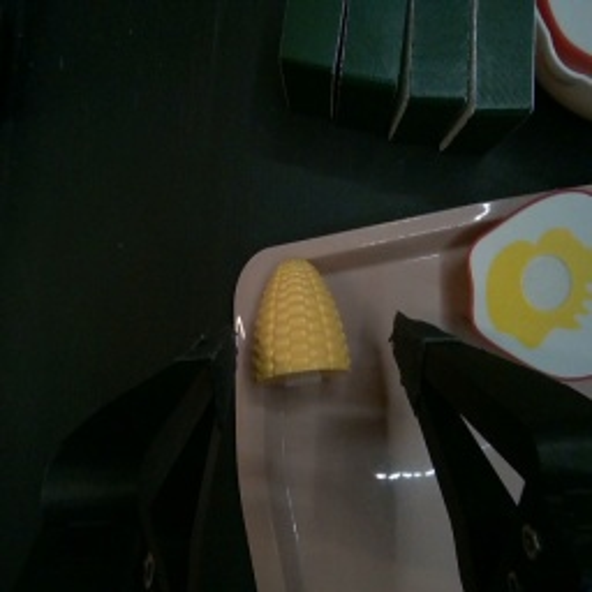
Q: Report the depth value at the pink tray @ column 350, row 498. Tell me briefly.
A: Approximately 6.4 inches.
Q: Report the depth value at the spot at column 151, row 45. Tell me briefly.
A: Close to 7.4 inches.
Q: Depth to the spot at column 292, row 438, please. Answer in a sentence.
A: The camera is 6.6 inches from the spot at column 292, row 438.
Q: As seen in the photo, which lies farther from the camera: the spot at column 565, row 315 or the spot at column 269, row 156? Answer in a sentence.
A: The spot at column 269, row 156 is further.
Q: What's the z-distance of the spot at column 461, row 280 from the camera? Answer in a sentence.
A: The camera is 6.5 inches from the spot at column 461, row 280.
